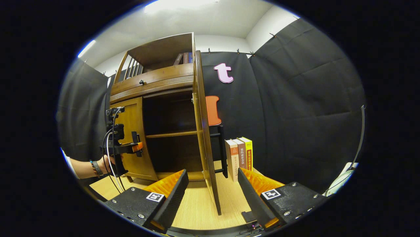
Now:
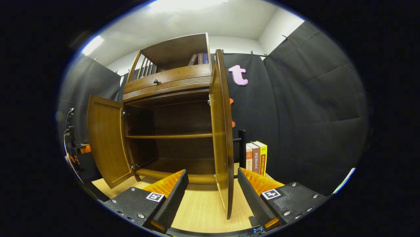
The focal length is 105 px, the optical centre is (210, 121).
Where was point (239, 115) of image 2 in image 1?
[225, 112]
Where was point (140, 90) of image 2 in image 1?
[126, 91]
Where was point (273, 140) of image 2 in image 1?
[260, 135]
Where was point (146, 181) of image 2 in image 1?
[137, 182]
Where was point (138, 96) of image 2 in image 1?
[124, 97]
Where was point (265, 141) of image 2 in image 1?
[251, 137]
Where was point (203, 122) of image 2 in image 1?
[191, 120]
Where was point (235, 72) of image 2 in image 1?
[220, 70]
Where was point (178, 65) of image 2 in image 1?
[163, 65]
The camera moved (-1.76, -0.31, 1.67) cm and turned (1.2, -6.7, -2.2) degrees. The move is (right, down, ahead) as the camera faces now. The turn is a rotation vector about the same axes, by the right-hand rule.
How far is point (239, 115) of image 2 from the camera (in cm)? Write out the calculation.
In image 1: (225, 112)
Lens distortion: small
With the camera's turn undone = (225, 112) rotated by (-1.2, 6.7, 2.2) degrees = (238, 115)
Disparity in x = 238 − 239 = -1 px, too small to triangulate
Depth by eye ≈ 102.1 cm
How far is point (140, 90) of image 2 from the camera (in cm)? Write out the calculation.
In image 1: (126, 91)
Lens distortion: too large to triangulate
Depth by eye ≈ 49.0 cm
